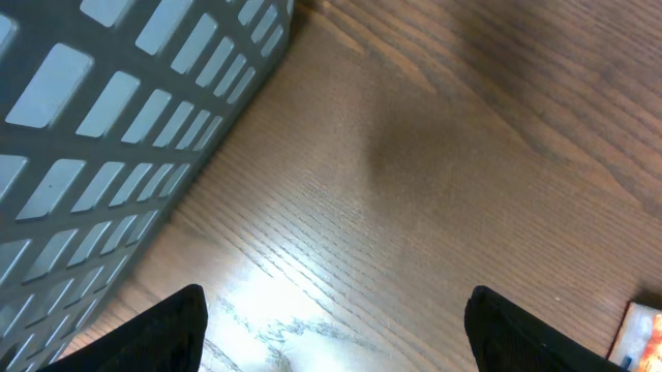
gripper line-up move for the grey basket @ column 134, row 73 - Left 70mm, then up 56mm.
forward TCP travel left to the grey basket - 54mm.
